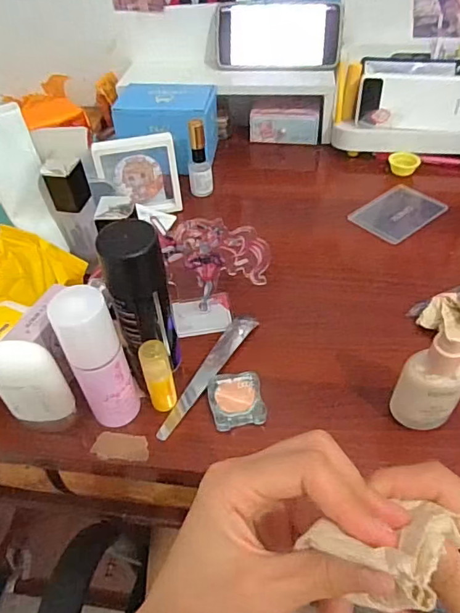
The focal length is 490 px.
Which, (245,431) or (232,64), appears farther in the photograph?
(232,64)

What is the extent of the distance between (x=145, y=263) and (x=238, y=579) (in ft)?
0.686

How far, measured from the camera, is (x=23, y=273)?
0.471 m

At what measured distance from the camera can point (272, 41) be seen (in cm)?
66.0

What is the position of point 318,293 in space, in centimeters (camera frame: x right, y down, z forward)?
(9.1, -1.4, 50.0)

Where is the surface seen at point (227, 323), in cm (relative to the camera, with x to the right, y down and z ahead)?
(-0.3, 1.6, 45.9)

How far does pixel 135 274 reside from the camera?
343 millimetres

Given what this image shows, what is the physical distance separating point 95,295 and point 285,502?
0.176 m

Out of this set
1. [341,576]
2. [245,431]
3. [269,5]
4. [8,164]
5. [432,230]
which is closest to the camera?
[341,576]

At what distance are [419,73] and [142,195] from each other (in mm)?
421

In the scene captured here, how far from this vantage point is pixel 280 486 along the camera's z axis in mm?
203

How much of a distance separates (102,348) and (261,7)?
0.547 metres

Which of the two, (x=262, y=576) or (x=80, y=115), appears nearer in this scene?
(x=262, y=576)

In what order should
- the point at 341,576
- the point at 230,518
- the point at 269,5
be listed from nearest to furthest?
the point at 341,576 → the point at 230,518 → the point at 269,5

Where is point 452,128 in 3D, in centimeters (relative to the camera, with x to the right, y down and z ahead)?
(29.9, -23.9, 65.1)

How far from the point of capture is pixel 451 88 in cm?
63.0

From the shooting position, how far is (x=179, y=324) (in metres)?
0.460

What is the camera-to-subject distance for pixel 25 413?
14.42 inches

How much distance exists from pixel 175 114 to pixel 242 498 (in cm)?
49.9

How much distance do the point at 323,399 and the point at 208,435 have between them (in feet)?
0.329

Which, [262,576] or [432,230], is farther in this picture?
[432,230]

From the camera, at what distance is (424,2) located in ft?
2.059

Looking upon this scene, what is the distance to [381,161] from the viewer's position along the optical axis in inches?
25.16
